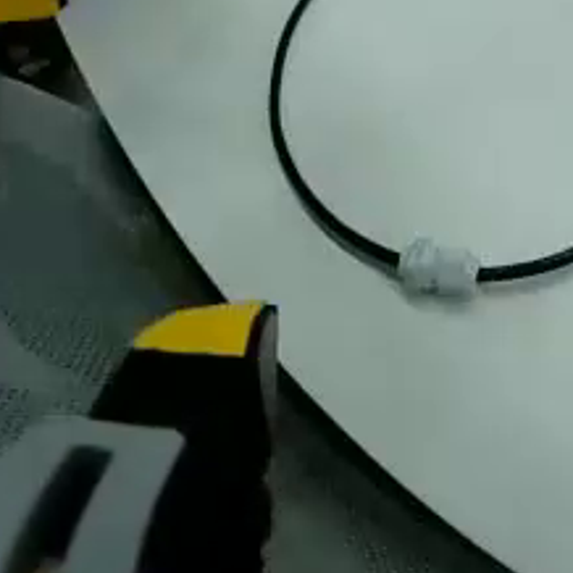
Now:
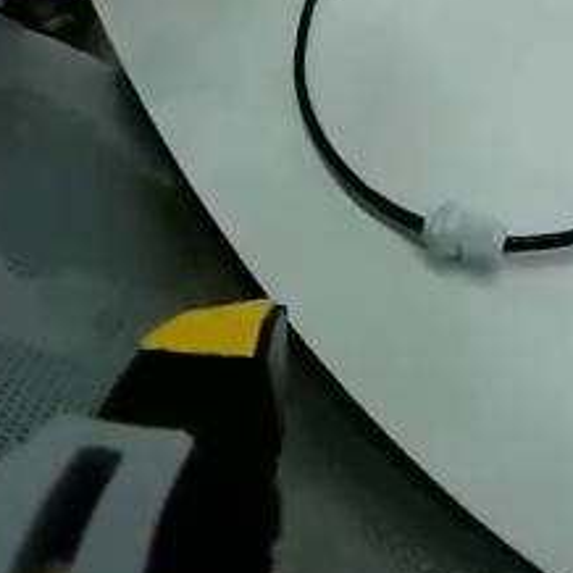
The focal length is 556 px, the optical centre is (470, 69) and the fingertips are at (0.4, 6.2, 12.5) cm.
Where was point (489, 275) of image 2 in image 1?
[464, 305]
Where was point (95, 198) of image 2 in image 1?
[77, 244]
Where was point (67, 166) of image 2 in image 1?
[48, 212]
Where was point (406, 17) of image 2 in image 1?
[376, 60]
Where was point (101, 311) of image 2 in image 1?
[84, 356]
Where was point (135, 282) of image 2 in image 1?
[117, 327]
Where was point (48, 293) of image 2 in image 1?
[32, 335]
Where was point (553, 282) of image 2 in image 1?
[526, 310]
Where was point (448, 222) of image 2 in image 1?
[422, 256]
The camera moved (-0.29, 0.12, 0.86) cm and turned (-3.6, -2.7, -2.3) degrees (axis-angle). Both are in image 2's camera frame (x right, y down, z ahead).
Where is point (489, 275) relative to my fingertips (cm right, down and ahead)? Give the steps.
Match in image 1: (464, 305)
Lens distortion: too large to triangulate
Estimated depth ≈ 21.3 cm
Right of the camera ≈ 0.8 cm
Down from the camera ≈ 8.3 cm
Offset = (right, down, depth) − fingertips = (0.8, 8.3, 21.3) − (0.4, 6.2, 12.5) = (0.4, 2.1, 8.8) cm
Between the fingers? no
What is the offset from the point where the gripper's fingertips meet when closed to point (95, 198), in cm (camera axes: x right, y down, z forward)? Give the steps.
Match in image 1: (77, 244)
Lens distortion: too large to triangulate
Estimated depth ≈ 23.5 cm
Right of the camera ≈ -19.4 cm
Down from the camera ≈ 6.7 cm
Offset = (right, down, depth) − fingertips = (-19.4, 6.7, 23.5) − (0.4, 6.2, 12.5) = (-19.8, 0.5, 11.0) cm
Between the fingers? no
